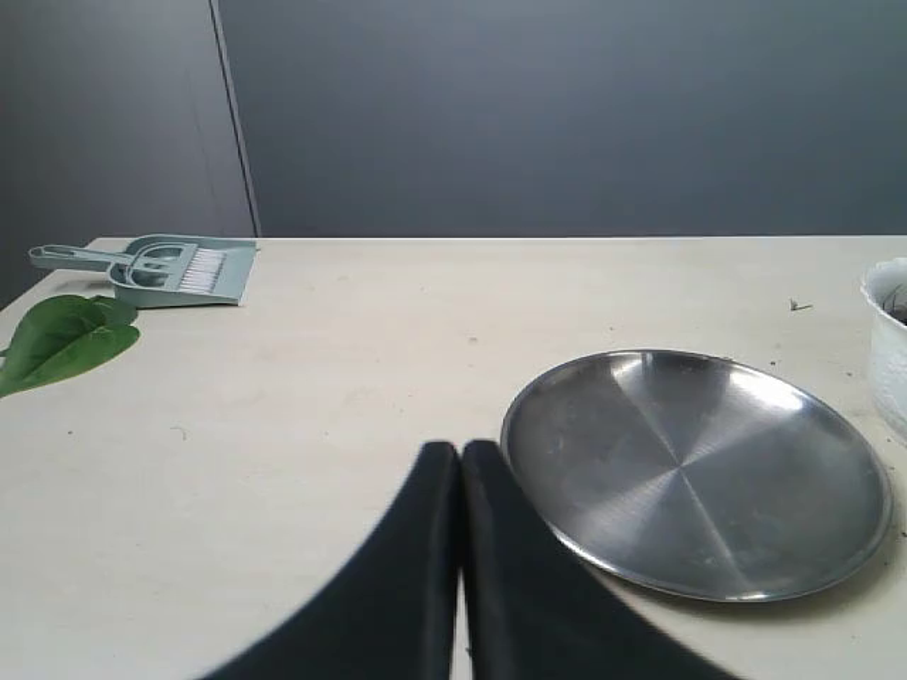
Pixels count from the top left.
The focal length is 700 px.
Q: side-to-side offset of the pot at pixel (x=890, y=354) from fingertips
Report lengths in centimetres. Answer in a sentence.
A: Measured left/right from the fingertips, the pot at pixel (x=890, y=354) sits 24.2 centimetres right.
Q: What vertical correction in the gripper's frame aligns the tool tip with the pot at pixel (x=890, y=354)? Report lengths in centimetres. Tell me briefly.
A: It's 8.9 centimetres down.
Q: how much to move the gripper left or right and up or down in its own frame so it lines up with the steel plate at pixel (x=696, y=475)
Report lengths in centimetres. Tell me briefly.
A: Shift 13.7 centimetres right and 15.5 centimetres down.
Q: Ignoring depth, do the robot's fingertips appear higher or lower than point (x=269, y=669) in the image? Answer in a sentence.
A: In the image, the robot's fingertips appear higher than point (x=269, y=669).
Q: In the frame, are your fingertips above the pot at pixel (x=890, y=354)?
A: No.
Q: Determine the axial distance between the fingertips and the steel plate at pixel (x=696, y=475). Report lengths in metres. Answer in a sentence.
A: The fingertips would come level with the steel plate at pixel (x=696, y=475) after a forward move of 0.237 metres.
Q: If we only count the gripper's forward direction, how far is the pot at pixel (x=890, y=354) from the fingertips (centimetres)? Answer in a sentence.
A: Counting only the direction the gripper points, the pot at pixel (x=890, y=354) is ahead of the jaw tips by 25.6 centimetres.
